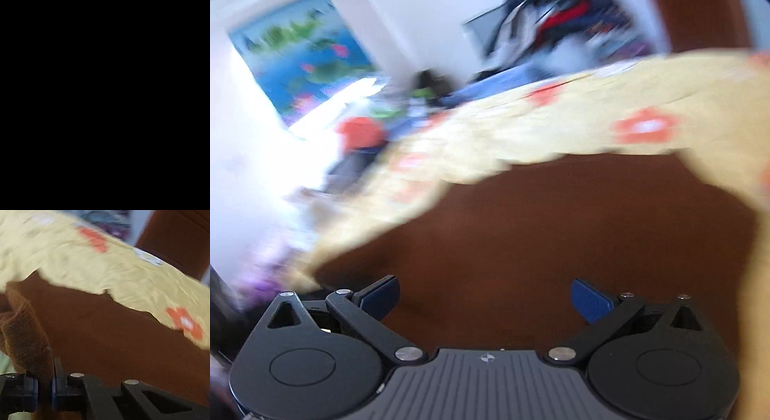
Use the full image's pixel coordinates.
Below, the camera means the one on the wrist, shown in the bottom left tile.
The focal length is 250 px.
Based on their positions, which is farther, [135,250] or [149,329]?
[135,250]

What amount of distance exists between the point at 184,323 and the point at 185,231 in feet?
7.41

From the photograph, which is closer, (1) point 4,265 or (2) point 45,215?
(1) point 4,265

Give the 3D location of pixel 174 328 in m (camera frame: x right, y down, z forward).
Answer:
(0.131, 0.025, 0.457)

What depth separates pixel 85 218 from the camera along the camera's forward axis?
1951 mm

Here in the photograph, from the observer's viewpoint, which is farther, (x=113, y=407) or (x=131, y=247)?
(x=131, y=247)

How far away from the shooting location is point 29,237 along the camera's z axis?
0.46 meters

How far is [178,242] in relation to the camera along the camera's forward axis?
8.239 ft

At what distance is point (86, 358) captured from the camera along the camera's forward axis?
27.5 centimetres

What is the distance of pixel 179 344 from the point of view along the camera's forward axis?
39.7 cm

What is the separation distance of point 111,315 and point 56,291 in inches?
3.44

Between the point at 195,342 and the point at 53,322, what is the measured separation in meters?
0.28

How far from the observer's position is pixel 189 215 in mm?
2372

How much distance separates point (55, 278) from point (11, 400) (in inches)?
12.43

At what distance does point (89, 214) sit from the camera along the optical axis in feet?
6.38

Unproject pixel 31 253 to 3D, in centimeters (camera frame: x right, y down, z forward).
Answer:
(-12.6, -10.7, 41.8)

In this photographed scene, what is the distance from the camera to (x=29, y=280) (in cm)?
33.8
